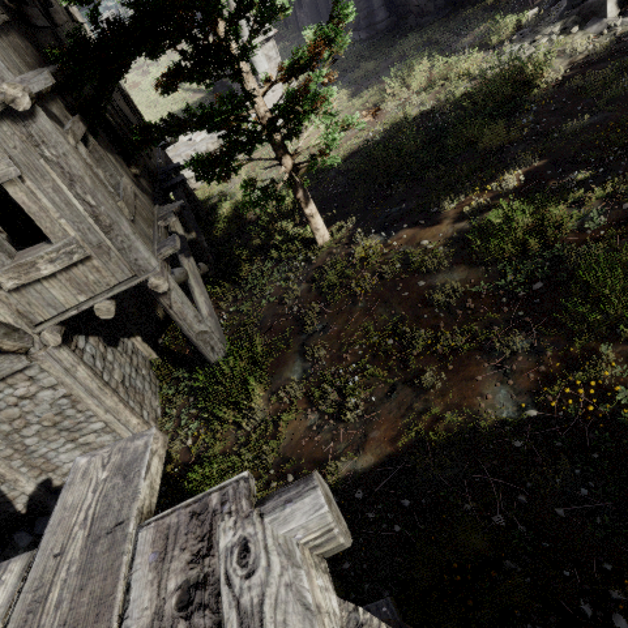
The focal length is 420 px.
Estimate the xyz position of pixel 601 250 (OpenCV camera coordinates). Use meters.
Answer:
(3.77, -0.80, 5.89)

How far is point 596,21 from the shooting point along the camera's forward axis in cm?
1060

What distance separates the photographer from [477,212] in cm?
761

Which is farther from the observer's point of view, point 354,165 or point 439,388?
point 354,165

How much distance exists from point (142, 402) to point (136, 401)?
0.25m

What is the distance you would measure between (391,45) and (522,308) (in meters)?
16.2

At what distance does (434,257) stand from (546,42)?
7.63m

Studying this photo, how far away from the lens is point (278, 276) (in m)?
10.5

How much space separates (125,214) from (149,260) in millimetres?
842

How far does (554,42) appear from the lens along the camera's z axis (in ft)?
36.0

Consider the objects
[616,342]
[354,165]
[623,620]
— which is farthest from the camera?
[354,165]

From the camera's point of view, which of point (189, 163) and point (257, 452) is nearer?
point (257, 452)

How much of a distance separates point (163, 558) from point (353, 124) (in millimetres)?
8998

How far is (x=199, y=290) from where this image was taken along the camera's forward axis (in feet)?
29.7

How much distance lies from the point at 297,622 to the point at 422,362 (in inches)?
215

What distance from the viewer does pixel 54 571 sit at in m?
1.46

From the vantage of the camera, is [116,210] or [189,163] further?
[189,163]

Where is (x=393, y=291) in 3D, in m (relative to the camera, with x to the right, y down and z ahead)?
(1.37, -0.35, 7.52)

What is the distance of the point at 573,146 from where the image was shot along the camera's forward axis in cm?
765

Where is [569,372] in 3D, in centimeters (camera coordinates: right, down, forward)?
(296, 71, 501)

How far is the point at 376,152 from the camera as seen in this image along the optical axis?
12019mm

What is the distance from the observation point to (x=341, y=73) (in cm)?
1899

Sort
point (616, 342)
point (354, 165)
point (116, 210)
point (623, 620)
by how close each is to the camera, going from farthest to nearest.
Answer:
point (354, 165)
point (116, 210)
point (616, 342)
point (623, 620)
